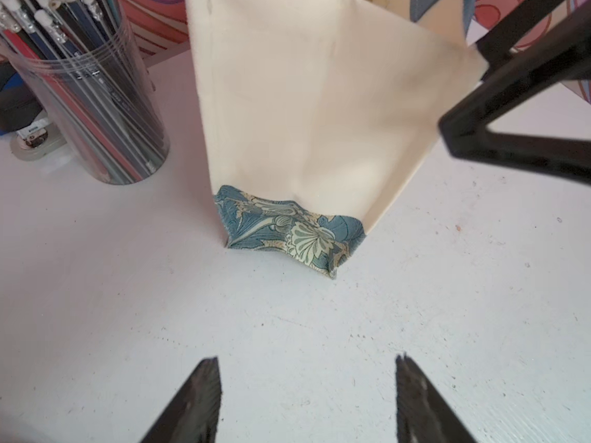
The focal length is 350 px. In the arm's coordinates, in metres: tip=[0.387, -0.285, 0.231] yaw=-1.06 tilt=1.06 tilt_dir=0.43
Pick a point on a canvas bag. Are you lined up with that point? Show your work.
Canvas bag: pixel (305, 91)
Where the gripper would land, going straight down: (269, 413)
Offset right in the picture ≈ 0.003 m
Offset up in the picture ≈ 0.121 m
Picture right, in the arm's axes = (cos(yaw), sin(yaw)) = (cos(-1.06), sin(-1.06)) = (0.489, -0.872)
Picture up, in the arm's axes = (-sin(yaw), cos(yaw)) = (0.872, 0.489)
Move = offset right * picture right + offset up * picture up = 0.003 * (0.489, -0.872) + 0.121 * (0.872, 0.489) = (0.107, 0.057) m
Goal = tip + move = (0.387, -0.285) + (0.107, 0.057) = (0.494, -0.228) m
Length of the move = sqrt(0.107^2 + 0.057^2) = 0.121 m
Lined up (within 0.02 m)? 0.121 >= 0.02, so no
